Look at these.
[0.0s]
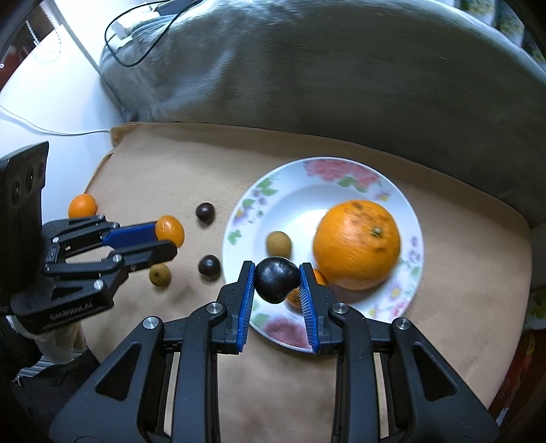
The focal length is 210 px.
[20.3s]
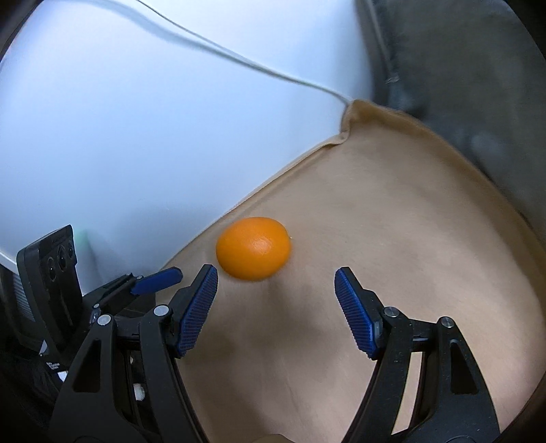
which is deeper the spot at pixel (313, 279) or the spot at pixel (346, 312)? spot at pixel (313, 279)
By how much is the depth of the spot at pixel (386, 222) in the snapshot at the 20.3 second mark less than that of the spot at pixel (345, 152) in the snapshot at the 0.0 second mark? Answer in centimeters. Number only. 3.8
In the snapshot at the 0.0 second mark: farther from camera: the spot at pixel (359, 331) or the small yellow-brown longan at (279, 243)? small yellow-brown longan at (279, 243)
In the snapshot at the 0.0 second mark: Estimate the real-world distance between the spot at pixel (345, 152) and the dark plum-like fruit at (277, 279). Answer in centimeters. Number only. 17.1
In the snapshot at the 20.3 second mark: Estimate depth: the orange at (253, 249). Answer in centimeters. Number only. 18.5
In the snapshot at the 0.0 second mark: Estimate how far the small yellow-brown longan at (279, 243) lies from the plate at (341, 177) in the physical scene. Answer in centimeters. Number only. 8.9
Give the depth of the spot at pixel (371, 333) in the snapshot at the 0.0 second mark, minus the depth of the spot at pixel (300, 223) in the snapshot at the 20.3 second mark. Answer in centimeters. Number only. -16.1
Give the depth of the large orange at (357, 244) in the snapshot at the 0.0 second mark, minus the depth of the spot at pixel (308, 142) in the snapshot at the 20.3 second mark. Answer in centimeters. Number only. -11.1
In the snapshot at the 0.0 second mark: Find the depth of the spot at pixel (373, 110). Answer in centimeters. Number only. 16.4
